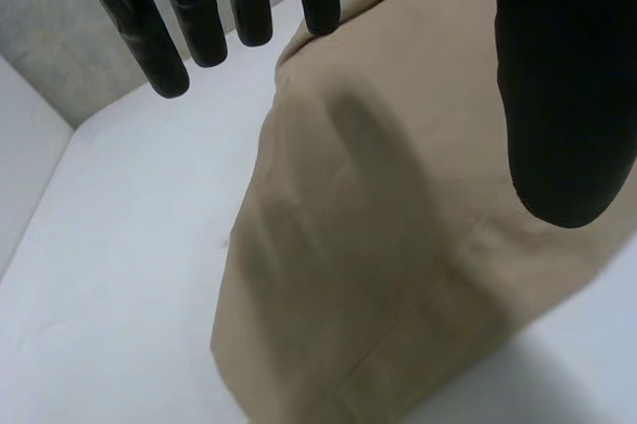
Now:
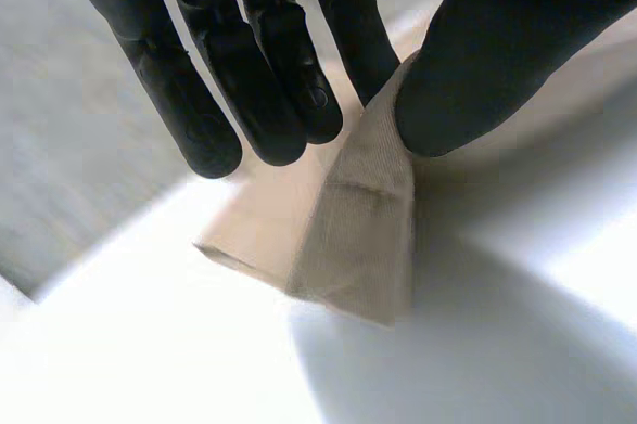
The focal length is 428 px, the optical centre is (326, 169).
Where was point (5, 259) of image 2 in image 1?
[39, 82]
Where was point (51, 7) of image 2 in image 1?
out of view
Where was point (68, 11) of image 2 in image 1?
out of view
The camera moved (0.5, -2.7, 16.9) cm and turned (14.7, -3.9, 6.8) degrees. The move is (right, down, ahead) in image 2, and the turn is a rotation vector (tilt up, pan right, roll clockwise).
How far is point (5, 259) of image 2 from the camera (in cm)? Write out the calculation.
Match in image 1: (39, 82)
Lens distortion: small
With the camera's turn undone = (39, 82) rotated by (-14.7, 3.9, -6.8) degrees = (80, 225)
Disparity in x = 80 − 5 = 75 px
Pixels from centre = 80 − 326 = -246 px
Depth = (focal length × move right − pixels from centre × move ahead) / disparity = (428 × 0.5 − (-246) × 16.9) / 75 = (214 − (-4157.4)) / 75 = 4371.4 / 75 = 58.3 cm
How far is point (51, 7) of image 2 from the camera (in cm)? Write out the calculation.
Match in image 1: out of view, so can't triangulate
Depth ≈ 53.6 cm
